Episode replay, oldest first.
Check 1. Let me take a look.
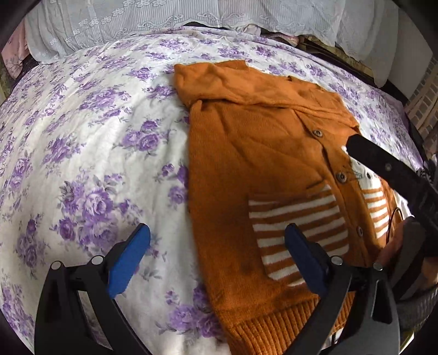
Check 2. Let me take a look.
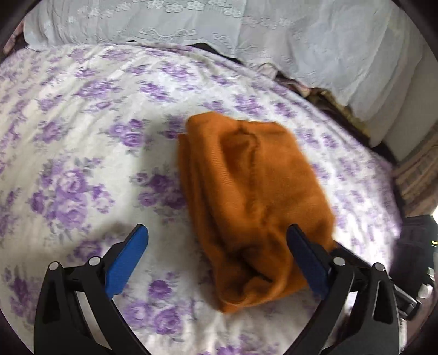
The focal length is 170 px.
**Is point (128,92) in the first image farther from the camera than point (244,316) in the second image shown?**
Yes

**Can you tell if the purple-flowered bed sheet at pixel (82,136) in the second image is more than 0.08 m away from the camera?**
Yes

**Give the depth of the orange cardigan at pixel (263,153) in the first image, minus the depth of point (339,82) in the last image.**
-0.246 m

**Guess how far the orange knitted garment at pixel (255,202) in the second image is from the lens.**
~0.127 m

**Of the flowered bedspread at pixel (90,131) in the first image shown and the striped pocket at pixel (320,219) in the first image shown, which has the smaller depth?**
The striped pocket

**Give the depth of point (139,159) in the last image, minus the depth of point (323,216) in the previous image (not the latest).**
0.035 m

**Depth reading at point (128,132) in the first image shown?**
~0.155 m

